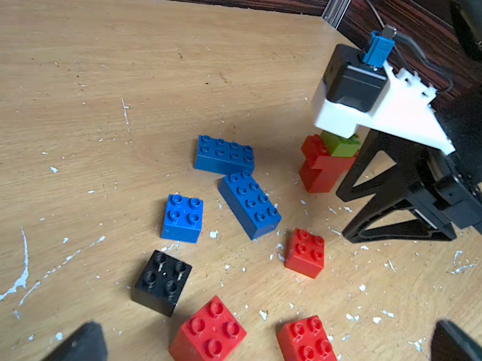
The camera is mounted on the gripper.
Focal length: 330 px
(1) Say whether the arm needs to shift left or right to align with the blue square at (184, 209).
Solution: left
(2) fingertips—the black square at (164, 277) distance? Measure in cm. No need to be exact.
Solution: 16 cm
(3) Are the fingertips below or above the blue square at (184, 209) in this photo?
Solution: below
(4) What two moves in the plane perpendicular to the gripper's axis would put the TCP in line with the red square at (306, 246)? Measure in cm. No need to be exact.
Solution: right 5 cm; down 13 cm
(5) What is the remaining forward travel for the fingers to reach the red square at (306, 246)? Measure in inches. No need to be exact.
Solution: 7 in
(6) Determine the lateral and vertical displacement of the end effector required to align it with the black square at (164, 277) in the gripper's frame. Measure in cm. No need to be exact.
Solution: left 7 cm; down 10 cm
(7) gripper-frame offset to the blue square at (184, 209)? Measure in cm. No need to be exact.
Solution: left 6 cm; down 9 cm; forward 17 cm
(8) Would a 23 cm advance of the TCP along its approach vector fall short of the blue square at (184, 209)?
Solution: no
